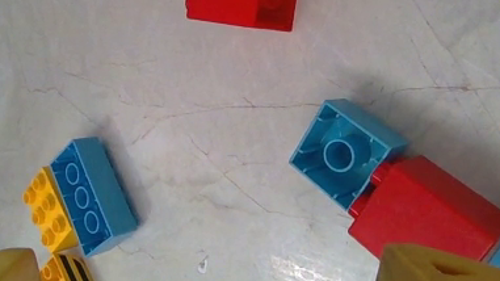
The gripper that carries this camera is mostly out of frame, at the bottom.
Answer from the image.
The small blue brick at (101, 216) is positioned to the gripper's left.
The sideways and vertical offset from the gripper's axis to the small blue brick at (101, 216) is 59 mm to the left and 131 mm down.
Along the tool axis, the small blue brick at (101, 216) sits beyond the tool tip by 167 mm.
